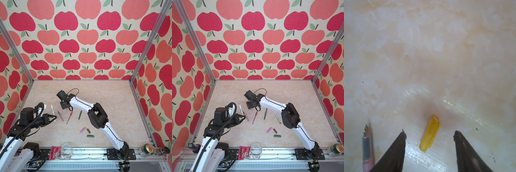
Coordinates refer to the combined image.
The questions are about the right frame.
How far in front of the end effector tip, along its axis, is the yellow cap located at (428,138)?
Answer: 21 millimetres
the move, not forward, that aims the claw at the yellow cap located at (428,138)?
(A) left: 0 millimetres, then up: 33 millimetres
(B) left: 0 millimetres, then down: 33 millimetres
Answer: B
